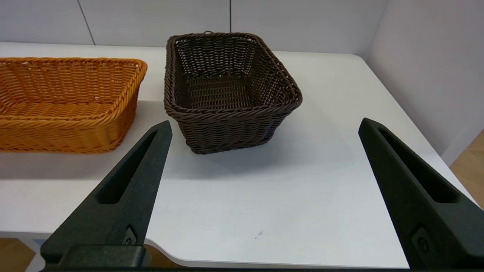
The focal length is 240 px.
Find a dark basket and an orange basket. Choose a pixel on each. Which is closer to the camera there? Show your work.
Dark basket: pixel (227, 88), depth ~ 53.8 cm
Orange basket: pixel (68, 102), depth ~ 47.7 cm
Depths: 47.7 < 53.8
Closer: orange basket
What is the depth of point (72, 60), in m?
0.444
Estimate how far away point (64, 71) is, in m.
0.449
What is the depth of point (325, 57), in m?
0.721
